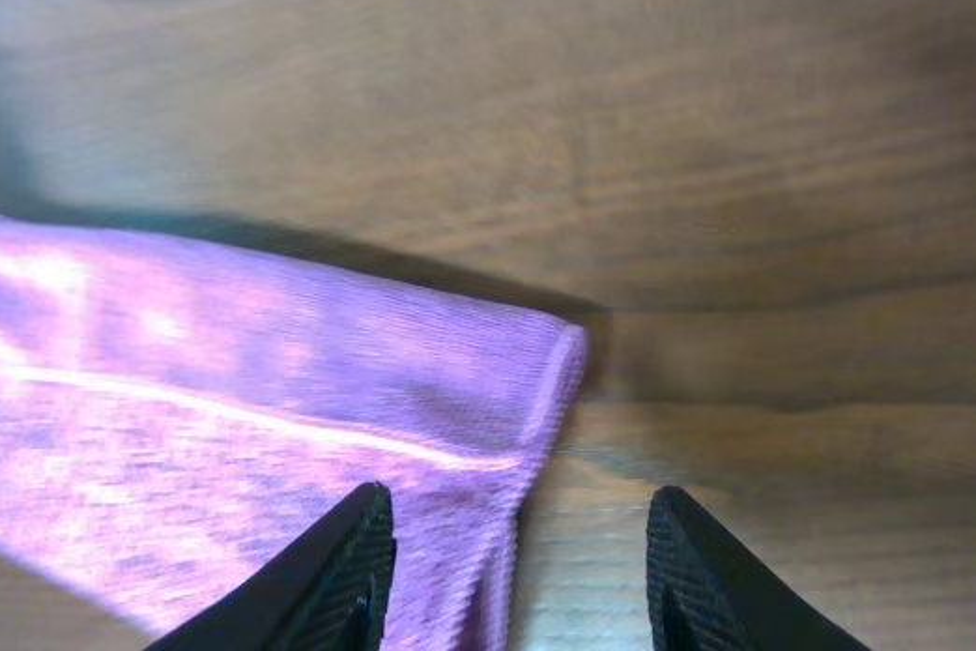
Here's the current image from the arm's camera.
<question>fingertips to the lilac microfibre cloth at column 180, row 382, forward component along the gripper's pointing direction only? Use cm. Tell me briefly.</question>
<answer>8.8 centimeters forward.</answer>
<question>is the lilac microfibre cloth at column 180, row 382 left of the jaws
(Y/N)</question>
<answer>Y</answer>
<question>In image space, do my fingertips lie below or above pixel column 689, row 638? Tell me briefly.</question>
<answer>The fingertips appear above pixel column 689, row 638 in the image.</answer>
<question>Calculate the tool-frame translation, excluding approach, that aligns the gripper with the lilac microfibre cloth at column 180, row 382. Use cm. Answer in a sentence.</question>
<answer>Move 10.5 centimeters left and 2.6 centimeters down.</answer>
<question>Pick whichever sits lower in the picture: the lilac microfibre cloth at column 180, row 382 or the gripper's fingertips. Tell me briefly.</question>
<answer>In the picture, the gripper's fingertips appear lower than the lilac microfibre cloth at column 180, row 382.</answer>
